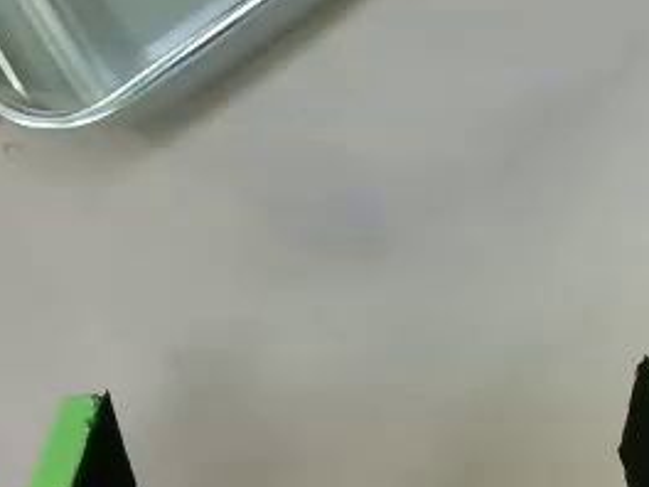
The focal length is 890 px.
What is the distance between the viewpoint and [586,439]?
233mm

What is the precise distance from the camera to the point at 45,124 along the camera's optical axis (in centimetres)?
19.7

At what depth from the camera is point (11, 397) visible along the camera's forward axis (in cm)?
25.8

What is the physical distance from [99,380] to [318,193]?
8.4cm

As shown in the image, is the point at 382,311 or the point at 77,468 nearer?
the point at 77,468

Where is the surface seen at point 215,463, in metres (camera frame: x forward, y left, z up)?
(0.249, 0.031, -0.063)

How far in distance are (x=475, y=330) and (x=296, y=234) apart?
5.5 centimetres

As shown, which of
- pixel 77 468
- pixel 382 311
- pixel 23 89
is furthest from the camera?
pixel 382 311

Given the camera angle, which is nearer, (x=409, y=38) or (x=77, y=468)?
(x=77, y=468)

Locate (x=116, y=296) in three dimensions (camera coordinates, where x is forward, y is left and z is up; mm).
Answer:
(252, 60, -16)

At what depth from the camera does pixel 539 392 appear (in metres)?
0.234

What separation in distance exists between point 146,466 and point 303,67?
0.123m

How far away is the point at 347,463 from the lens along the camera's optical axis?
243 millimetres

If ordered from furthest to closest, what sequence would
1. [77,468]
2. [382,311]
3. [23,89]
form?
[382,311]
[23,89]
[77,468]

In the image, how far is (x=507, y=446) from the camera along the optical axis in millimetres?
236

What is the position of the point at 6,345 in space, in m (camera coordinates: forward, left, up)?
(0.258, 0.096, -0.032)

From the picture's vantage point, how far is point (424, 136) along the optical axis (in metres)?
0.238

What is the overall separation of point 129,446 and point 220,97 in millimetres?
104

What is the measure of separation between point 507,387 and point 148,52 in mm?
137

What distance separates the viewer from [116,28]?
249 mm

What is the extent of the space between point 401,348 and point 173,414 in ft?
0.223

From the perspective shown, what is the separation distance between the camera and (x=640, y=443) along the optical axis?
131 mm
